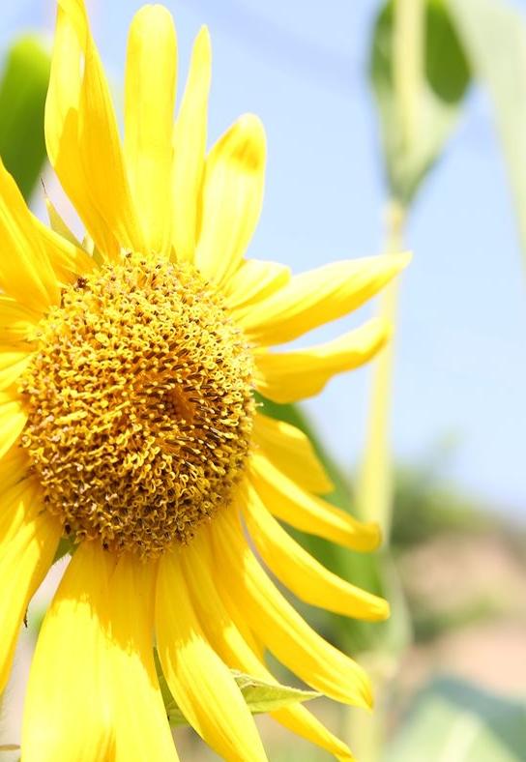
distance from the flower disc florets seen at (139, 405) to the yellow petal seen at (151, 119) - 84 mm
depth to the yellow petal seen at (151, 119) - 482 mm
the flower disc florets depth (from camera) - 479 mm
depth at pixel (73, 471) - 473 mm
